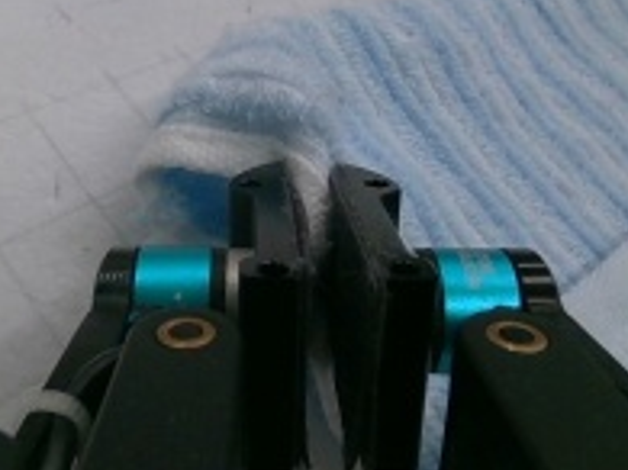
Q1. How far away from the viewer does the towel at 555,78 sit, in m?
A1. 0.189 meters

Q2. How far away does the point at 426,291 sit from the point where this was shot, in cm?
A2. 7.9 centimeters

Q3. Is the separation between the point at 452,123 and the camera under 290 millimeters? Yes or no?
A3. Yes

